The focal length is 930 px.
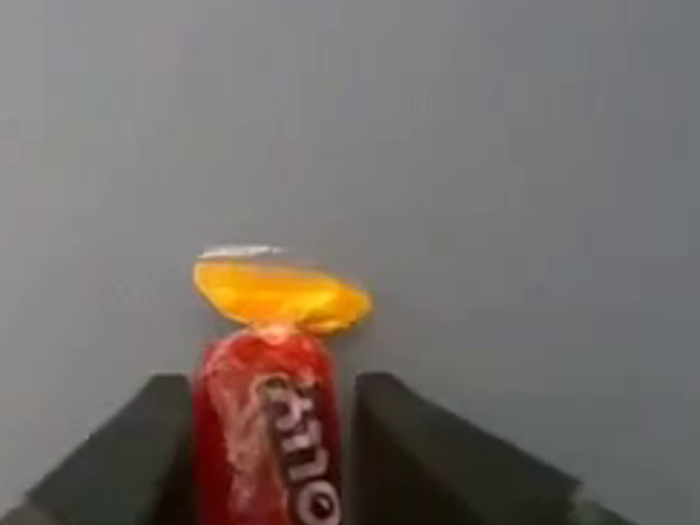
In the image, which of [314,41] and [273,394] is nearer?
[273,394]

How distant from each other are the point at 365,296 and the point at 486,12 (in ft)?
0.130

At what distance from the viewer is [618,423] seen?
10.6 centimetres

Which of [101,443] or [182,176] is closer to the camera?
[101,443]

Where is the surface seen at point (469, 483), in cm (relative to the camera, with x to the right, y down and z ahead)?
(1.0, 1.9, 8.0)

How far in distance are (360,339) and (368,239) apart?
12 millimetres

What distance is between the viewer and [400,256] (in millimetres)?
107

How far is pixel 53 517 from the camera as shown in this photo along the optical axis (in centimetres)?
6.8

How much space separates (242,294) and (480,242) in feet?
0.093

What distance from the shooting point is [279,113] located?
0.109 m

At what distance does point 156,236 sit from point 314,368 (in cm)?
2.4

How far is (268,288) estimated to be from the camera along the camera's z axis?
100 mm

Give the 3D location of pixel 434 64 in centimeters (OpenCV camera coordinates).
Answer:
(0.9, -2.4, 11.4)

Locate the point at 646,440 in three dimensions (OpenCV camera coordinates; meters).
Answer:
(0.031, 0.019, 0.106)

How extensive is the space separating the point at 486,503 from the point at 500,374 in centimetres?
3.0

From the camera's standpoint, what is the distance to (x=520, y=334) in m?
0.107

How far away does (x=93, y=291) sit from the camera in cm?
9.9

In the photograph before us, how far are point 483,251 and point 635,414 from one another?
2.4 centimetres

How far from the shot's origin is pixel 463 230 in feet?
0.357

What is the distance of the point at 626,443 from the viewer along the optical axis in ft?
0.345

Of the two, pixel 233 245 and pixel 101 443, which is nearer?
pixel 101 443
